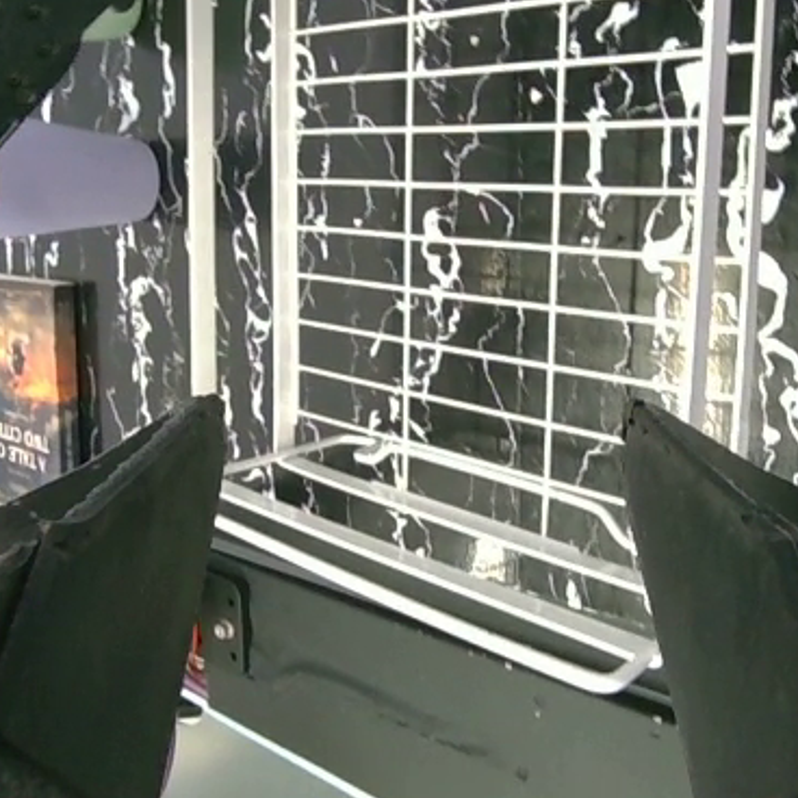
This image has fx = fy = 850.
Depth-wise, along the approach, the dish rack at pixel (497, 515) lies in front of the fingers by 13 cm.
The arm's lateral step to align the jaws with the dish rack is 4 cm right.
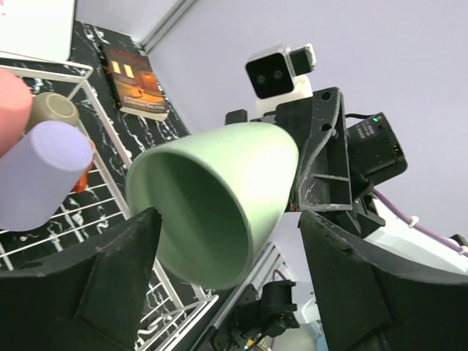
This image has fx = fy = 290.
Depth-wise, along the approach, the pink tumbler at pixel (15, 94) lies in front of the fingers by 18 cm.
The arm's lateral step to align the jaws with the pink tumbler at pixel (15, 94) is 23 cm left.
